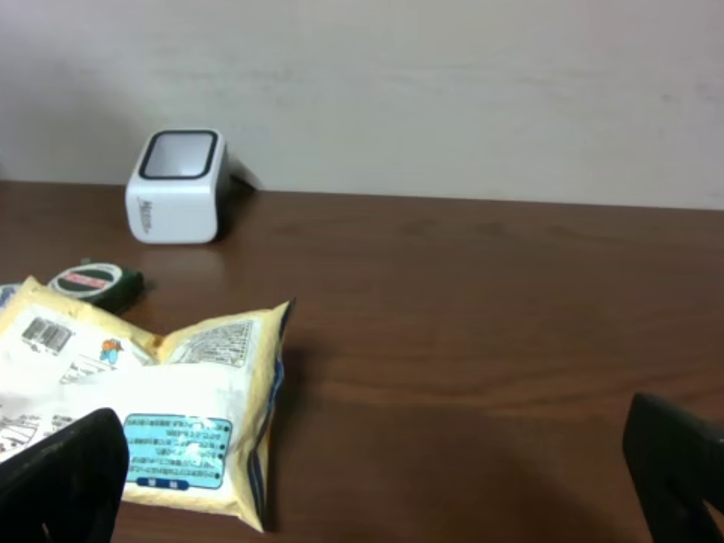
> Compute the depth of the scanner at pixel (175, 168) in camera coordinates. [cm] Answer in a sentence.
It's roughly 49.2 centimetres from the lens.
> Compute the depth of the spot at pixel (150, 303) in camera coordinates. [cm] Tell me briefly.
41.5 centimetres, roughly.
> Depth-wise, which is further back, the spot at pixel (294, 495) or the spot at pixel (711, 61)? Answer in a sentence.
That's the spot at pixel (711, 61).
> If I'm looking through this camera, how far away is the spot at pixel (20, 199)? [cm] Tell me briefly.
About 60.1 centimetres from the camera.
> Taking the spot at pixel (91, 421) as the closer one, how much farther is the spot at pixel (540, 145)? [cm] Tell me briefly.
47.5 centimetres behind.
